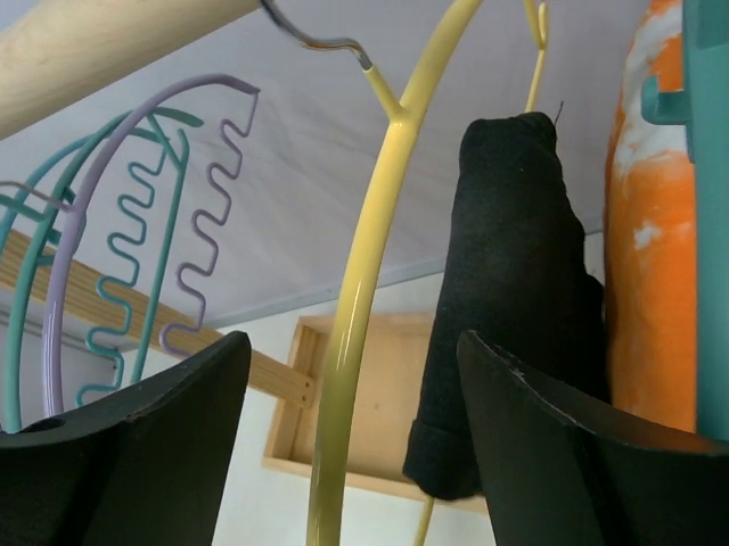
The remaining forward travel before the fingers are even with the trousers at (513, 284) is 2.0 in.
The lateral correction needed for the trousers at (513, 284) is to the right.
